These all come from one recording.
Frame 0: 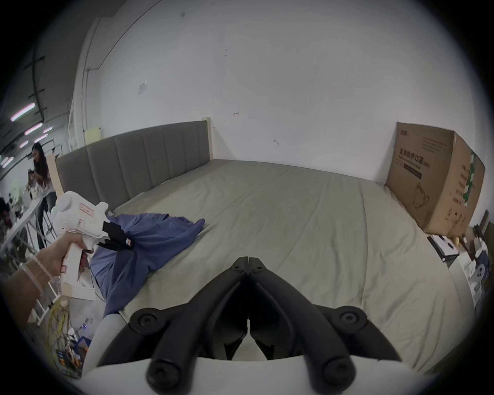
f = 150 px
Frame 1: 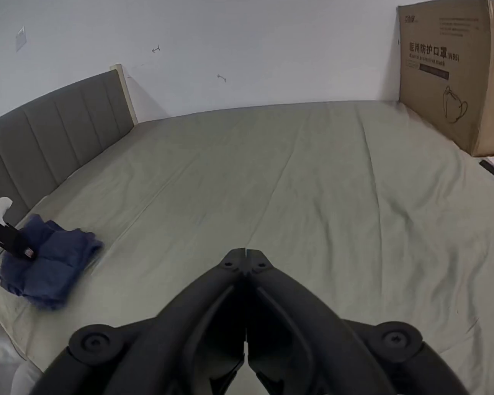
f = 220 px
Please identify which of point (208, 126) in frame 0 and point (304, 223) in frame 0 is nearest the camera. I'd say point (304, 223) in frame 0.
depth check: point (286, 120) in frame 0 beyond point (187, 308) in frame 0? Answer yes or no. yes
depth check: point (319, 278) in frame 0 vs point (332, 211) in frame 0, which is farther Point (332, 211) in frame 0, it's more distant.
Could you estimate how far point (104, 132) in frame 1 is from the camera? It's roughly 90.3 centimetres from the lens.
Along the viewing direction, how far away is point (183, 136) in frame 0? Maybe 92.2 centimetres.
